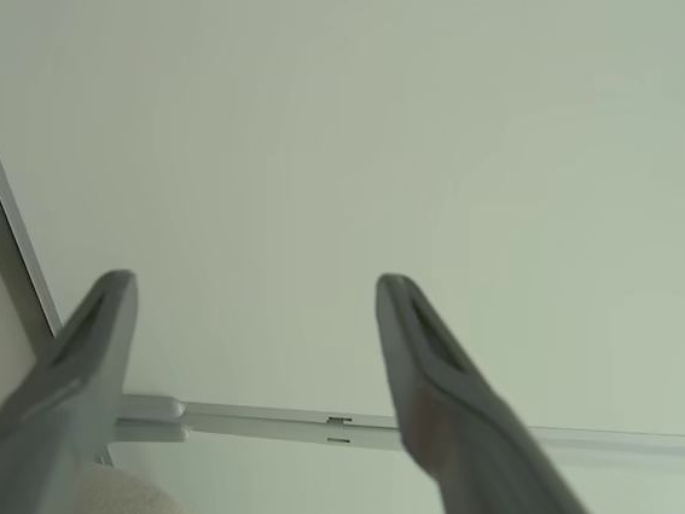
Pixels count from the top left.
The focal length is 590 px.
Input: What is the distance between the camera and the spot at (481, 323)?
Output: 30.5 inches.
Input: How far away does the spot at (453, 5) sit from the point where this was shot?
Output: 21.2 inches.
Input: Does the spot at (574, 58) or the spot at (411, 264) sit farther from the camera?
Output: The spot at (411, 264).
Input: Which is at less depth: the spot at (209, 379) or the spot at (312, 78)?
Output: The spot at (312, 78).
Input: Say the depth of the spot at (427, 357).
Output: 3.5 inches.
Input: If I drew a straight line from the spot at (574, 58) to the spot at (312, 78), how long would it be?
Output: 9.3 inches.
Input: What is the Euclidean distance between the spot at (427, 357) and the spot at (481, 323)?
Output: 27.9 inches.
